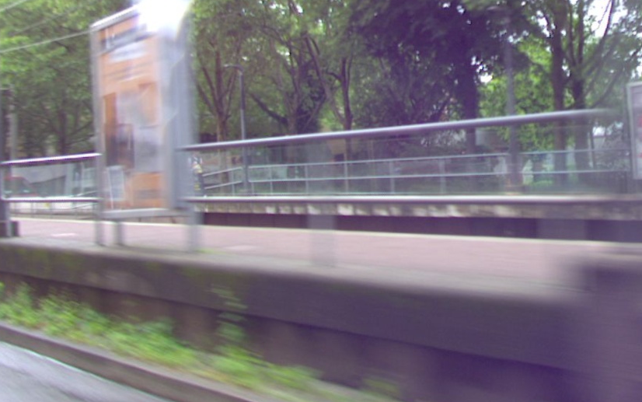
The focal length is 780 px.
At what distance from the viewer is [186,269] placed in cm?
760

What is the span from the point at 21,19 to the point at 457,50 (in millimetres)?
26247

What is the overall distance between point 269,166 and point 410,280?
1.33 metres

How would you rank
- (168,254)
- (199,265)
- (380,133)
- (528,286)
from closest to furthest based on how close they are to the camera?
(528,286)
(199,265)
(168,254)
(380,133)

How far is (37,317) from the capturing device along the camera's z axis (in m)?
9.10

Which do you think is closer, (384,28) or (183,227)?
(183,227)

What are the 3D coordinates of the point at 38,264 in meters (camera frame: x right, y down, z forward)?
(-3.01, 0.67, 9.10)

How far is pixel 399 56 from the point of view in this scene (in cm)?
2687

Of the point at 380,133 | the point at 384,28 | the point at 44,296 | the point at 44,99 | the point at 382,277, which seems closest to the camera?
the point at 382,277

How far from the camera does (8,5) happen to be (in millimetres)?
42558

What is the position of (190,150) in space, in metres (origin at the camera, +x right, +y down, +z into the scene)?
(-1.10, -0.43, 6.96)

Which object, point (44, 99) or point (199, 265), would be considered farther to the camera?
point (44, 99)

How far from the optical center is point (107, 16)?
31.4 meters

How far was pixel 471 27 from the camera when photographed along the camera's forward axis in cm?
2224

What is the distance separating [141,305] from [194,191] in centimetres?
108

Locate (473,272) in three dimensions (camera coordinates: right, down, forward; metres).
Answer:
(1.17, 0.54, 5.84)

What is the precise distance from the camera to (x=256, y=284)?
607cm

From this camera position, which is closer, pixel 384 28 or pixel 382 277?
pixel 382 277

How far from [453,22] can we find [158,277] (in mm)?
17704

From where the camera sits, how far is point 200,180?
21.5 feet

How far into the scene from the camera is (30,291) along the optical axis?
8865mm

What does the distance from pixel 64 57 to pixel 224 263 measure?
40.2m

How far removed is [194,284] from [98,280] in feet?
5.40
